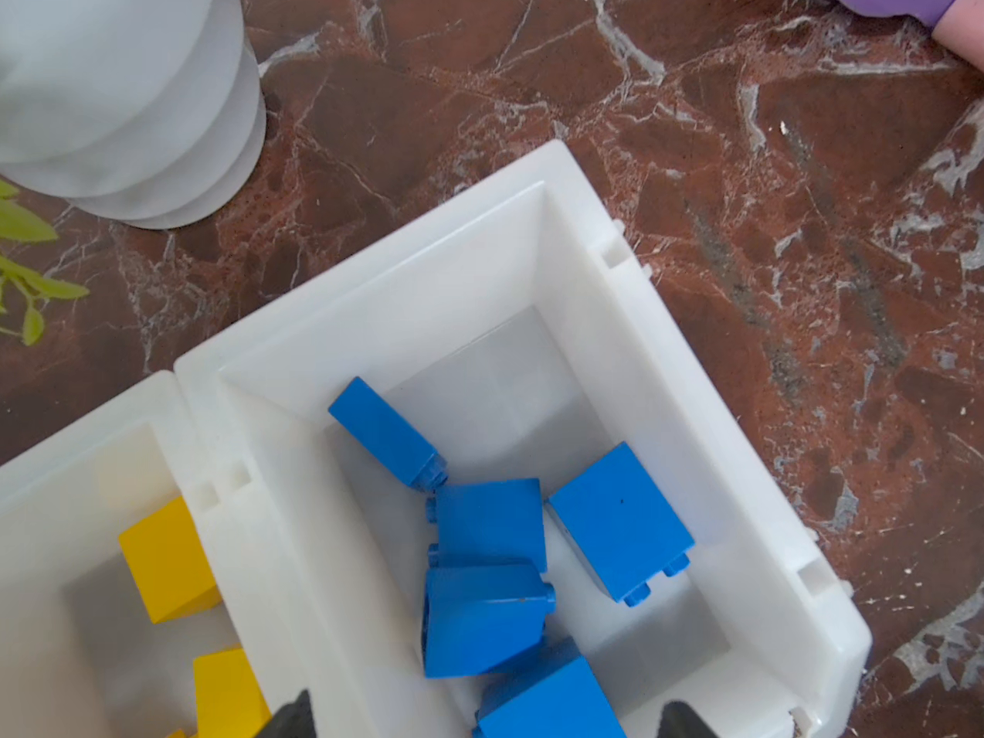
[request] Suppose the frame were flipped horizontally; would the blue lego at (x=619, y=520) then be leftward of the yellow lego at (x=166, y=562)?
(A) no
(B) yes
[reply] (B) yes
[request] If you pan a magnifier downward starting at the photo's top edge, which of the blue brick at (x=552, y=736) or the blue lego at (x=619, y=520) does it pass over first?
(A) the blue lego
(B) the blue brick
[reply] (A) the blue lego
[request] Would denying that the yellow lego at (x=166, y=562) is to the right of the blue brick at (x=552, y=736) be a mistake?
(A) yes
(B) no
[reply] (B) no
